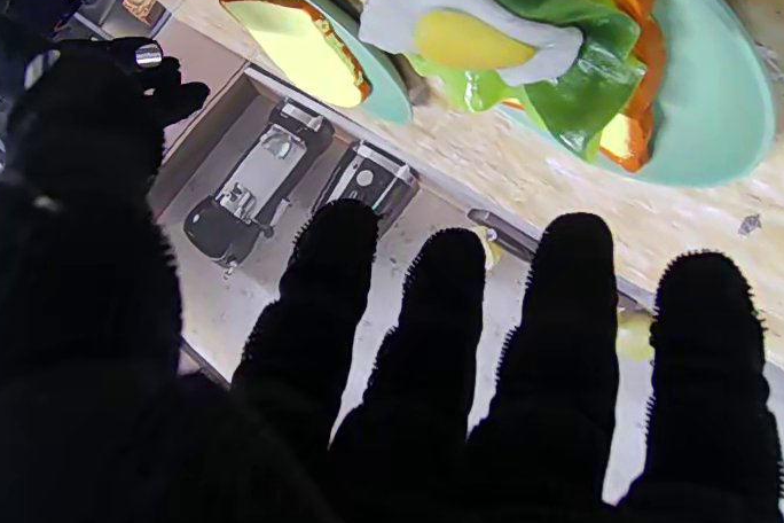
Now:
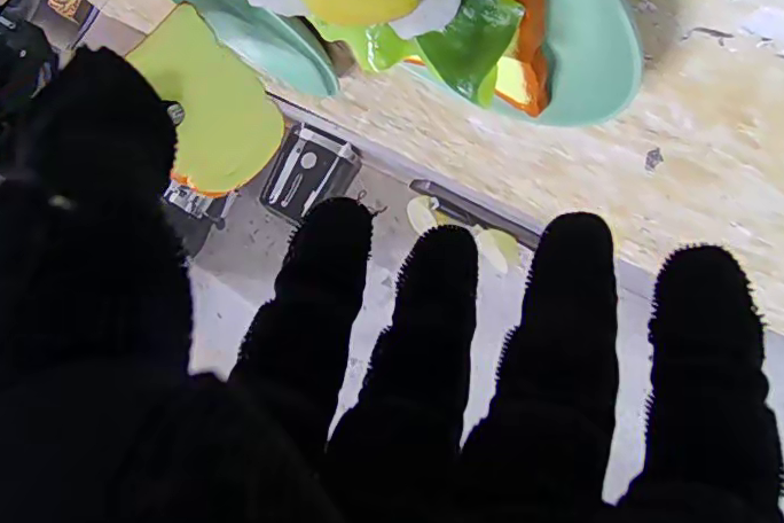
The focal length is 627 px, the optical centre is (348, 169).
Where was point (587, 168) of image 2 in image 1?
[670, 223]
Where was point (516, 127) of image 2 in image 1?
[599, 175]
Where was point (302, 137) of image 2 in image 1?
[359, 153]
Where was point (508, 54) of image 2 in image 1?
[621, 111]
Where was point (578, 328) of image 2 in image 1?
on the gripper
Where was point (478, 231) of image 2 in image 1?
hidden
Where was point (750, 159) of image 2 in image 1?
out of view
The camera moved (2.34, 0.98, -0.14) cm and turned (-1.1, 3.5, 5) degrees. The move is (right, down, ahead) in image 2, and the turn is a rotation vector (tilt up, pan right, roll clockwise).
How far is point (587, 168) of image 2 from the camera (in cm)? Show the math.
Match in image 1: (670, 223)
Lens distortion: small
Corrected for the turn = (670, 223) rotated by (1.1, -3.5, -5) degrees = (626, 184)
Parallax in x = 626 - 587 = 39 px
Pixels from centre = 626 - 348 = 278 px
Depth = (focal length * move right - pixels from centre * move ahead) / parallax = (627 * 2.34 - 278 * (-0.14)) / 39 = (1467.18 - (-38.92)) / 39 = 1506.1 / 39 = 38.6 cm
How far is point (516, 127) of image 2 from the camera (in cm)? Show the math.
Match in image 1: (599, 175)
Lens distortion: small
Corrected for the turn = (599, 175) rotated by (1.1, -3.5, -5) degrees = (555, 143)
Parallax in x = 555 - 516 = 39 px
Pixels from centre = 555 - 348 = 207 px
Depth = (focal length * move right - pixels from centre * move ahead) / parallax = (627 * 2.34 - 207 * (-0.14)) / 39 = (1467.18 - (-28.98)) / 39 = 1496.16 / 39 = 38.4 cm
